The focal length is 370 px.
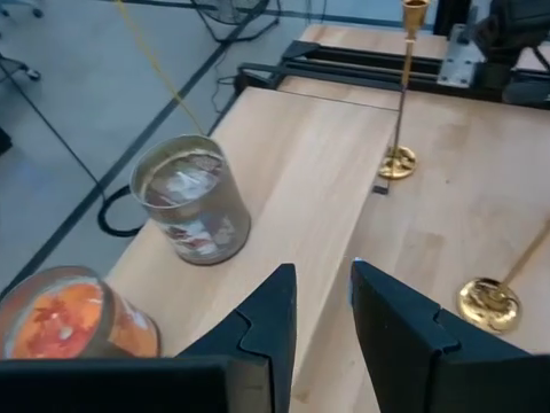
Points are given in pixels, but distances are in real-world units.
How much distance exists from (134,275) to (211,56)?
7.417ft

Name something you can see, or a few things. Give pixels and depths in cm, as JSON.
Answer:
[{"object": "orange-filled jar", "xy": [70, 321], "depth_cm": 24.7}, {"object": "silver-grey jar", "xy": [190, 201], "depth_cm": 26.8}]

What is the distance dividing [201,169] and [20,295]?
0.15m

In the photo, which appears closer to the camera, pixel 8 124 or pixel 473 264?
pixel 473 264

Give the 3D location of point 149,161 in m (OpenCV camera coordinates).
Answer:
(-0.104, -0.038, 0.312)

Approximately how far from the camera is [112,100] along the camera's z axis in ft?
7.31

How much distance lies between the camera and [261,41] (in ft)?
7.75

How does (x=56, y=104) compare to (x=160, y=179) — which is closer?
(x=160, y=179)

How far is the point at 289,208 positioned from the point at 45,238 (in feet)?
5.55

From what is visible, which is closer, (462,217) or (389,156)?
(462,217)

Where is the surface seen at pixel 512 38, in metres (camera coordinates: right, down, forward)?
(0.342, -0.241, 0.520)

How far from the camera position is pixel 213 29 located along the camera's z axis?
2.52 meters

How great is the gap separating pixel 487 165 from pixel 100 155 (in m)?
1.89

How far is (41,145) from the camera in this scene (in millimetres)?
2091

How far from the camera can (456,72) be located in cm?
63.9

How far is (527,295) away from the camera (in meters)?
0.42

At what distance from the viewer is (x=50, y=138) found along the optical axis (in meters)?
2.11

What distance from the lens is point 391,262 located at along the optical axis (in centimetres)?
47.1
